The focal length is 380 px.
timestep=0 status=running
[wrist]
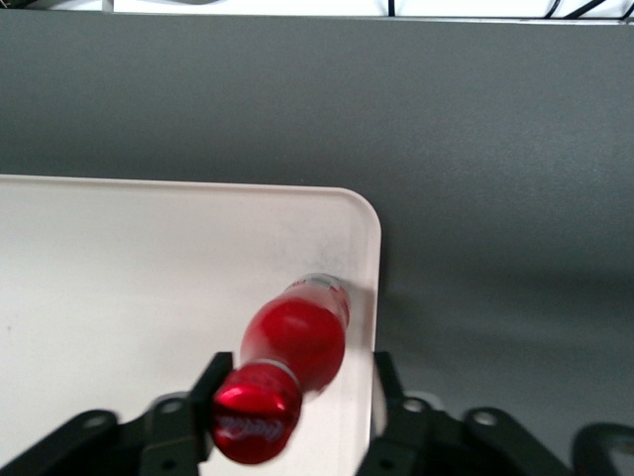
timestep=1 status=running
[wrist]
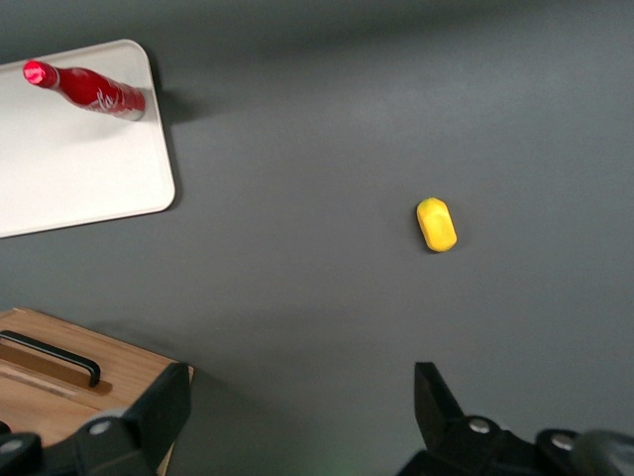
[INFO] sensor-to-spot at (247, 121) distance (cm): 59.3
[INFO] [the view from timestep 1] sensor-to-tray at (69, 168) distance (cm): 62.7
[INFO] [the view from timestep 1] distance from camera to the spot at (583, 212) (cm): 57.4
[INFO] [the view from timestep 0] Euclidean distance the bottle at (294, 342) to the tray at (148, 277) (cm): 19.1
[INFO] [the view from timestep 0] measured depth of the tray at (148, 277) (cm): 30.8
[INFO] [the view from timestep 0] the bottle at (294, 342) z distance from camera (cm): 16.7
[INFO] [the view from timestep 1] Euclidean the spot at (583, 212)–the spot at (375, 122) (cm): 34.4
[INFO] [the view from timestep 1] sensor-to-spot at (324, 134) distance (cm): 58.7
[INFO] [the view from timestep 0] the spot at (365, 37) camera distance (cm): 28.9
